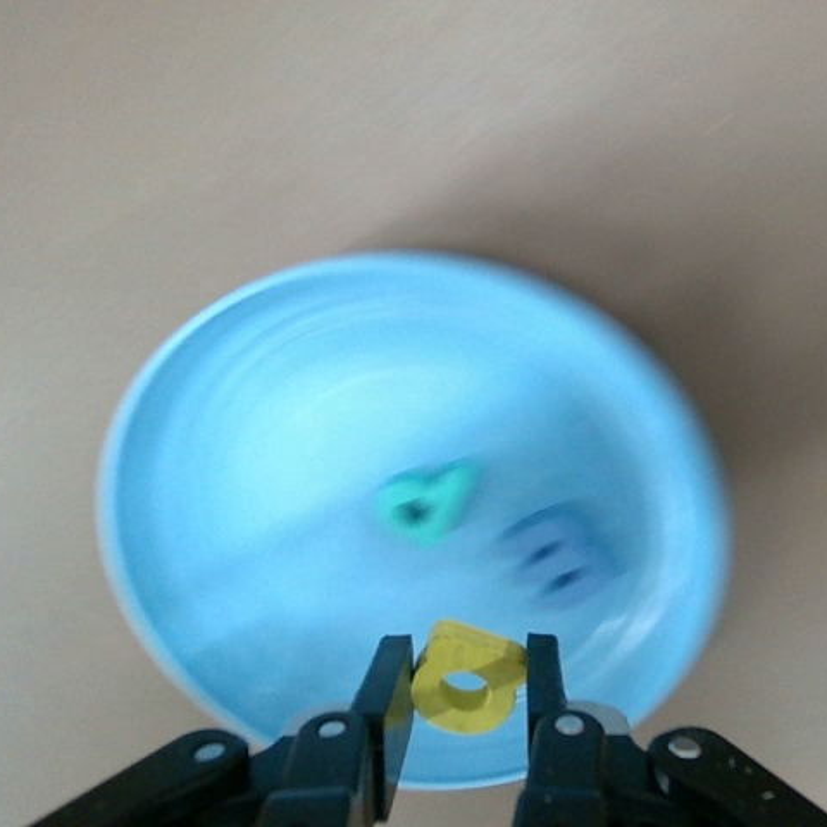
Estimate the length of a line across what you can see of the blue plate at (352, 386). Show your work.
Real span ≈ 20.3 cm
Edges: (98, 508), (719, 476)
Apparent span = √((719 − 98)² + (508 − 476)²) = 622 px
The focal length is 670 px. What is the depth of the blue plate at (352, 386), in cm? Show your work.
Depth = focal length × real span / apparent span = 670 × 20.3 / 622 = 21.9 cm
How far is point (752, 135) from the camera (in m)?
0.188
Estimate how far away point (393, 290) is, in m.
0.192
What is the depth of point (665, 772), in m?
0.104
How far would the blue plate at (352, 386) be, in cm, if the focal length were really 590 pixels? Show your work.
Depth = focal length × real span / apparent span = 590 × 20.3 / 622 = 19.3 cm
